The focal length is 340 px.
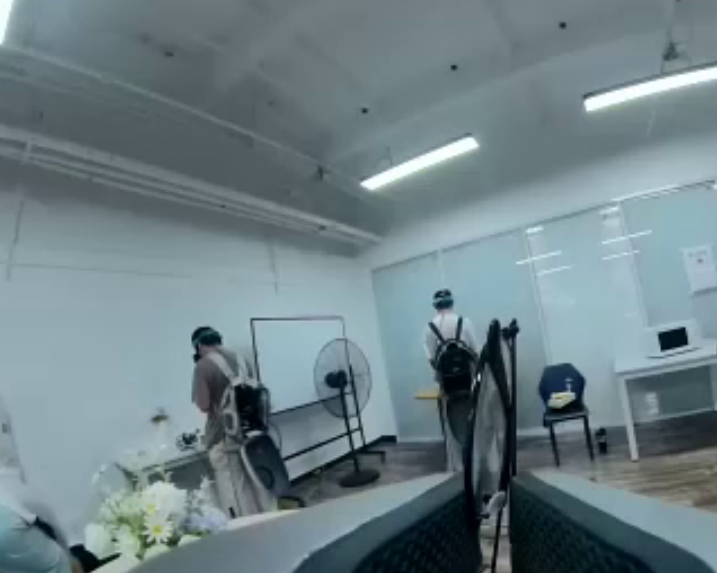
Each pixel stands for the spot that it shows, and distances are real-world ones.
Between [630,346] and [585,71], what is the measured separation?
2785 millimetres

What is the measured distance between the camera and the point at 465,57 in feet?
8.799

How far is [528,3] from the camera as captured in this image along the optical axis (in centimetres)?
202.8

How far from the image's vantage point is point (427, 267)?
13.501ft

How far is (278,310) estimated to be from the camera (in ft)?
12.302

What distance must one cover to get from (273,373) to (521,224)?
2.941m

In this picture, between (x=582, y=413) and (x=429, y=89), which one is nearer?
(x=582, y=413)

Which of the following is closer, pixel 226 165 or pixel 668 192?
pixel 668 192

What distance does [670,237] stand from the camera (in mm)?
2318

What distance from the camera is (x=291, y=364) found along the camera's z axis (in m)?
3.413

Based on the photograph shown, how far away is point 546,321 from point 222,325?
124.76 inches

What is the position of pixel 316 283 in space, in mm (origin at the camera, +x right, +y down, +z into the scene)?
(-496, -41, 4227)

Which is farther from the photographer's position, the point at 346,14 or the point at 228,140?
the point at 228,140

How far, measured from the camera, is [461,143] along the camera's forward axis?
8.605 ft

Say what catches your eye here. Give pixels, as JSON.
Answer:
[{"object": "glasses", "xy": [488, 389]}]

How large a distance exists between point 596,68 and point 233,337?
427.2 cm

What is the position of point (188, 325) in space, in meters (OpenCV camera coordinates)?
(-1.469, 0.315, 3.006)

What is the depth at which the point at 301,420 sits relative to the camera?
11.698 feet
